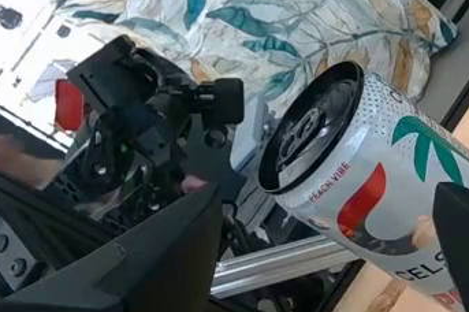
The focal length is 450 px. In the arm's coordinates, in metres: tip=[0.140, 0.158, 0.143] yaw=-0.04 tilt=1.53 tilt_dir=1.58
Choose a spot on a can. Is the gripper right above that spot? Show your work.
Can: pixel (387, 188)
Going straight down, the gripper lands: right of the image
Offset right in the image: about 0.003 m
Offset up in the image: about 0.024 m
Image right, in the arm's axes = (cos(yaw), sin(yaw)) = (cos(-0.04), sin(-0.04)) = (0.999, -0.040)
Image up, in the arm's axes = (-sin(yaw), cos(yaw)) = (0.040, 0.999)
Move = offset right * image right + offset up * image up = 0.003 * (0.999, -0.040) + 0.024 * (0.040, 0.999) = (0.004, 0.024) m
Goal = tip + move = (0.140, 0.158) + (0.004, 0.024) = (0.144, 0.182) m
Length of the move = sqrt(0.004^2 + 0.024^2) = 0.024 m
Lined up (within 0.02 m)? 0.024 >= 0.02, so no
